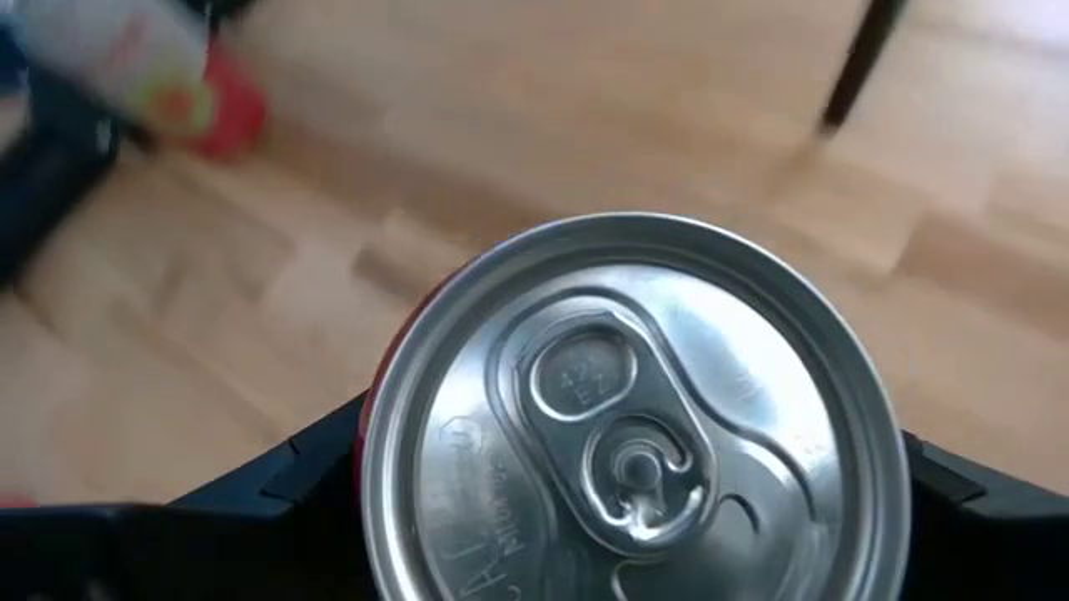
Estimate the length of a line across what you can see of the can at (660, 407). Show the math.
Actual span ≈ 6.1 cm
Edge pixels: (373, 407), (889, 407)
Apparent span = 889 - 373 = 516 px
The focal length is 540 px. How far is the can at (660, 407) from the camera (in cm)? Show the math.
Depth = focal length * actual span / apparent span = 540 * 6.1 / 516 = 6.4 cm
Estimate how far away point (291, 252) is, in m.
0.323
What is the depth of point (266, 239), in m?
0.331
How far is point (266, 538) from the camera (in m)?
0.053
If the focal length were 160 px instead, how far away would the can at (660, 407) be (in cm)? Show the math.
Depth = focal length * actual span / apparent span = 160 * 6.1 / 516 = 1.9 cm
